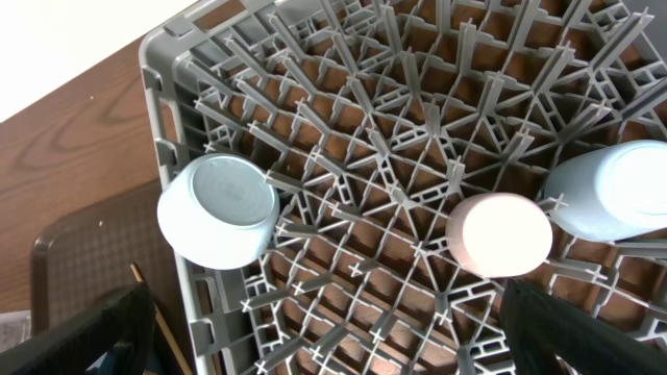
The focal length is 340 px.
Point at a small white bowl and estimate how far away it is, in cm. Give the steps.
Location: (219, 204)
Opposite edges: (168, 185), (270, 236)
Size in the image = sqrt((270 - 168)**2 + (236 - 185)**2) = 114 px
Actual size ~ 10.4 cm
Distance from the camera = focal length * actual size / size in the image = 340 * 10.4 / 114 = 31.0 cm
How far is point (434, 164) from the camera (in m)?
0.354
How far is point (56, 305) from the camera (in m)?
0.488
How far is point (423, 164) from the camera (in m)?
0.355
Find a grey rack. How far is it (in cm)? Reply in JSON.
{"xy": [403, 105], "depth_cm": 37.3}
